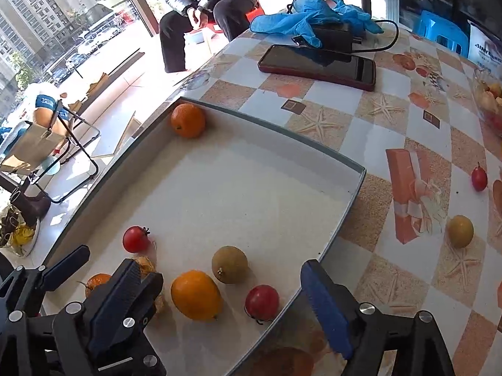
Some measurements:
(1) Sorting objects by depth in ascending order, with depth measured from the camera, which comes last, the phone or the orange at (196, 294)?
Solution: The phone.
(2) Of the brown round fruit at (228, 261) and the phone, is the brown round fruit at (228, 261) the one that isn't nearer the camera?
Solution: No.
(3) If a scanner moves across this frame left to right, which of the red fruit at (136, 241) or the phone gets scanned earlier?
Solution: The red fruit.
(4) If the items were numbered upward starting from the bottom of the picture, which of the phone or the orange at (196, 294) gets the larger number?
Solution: The phone.
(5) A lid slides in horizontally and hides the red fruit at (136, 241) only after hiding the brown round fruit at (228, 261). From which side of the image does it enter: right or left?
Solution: Right.
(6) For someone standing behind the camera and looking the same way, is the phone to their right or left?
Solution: Right.
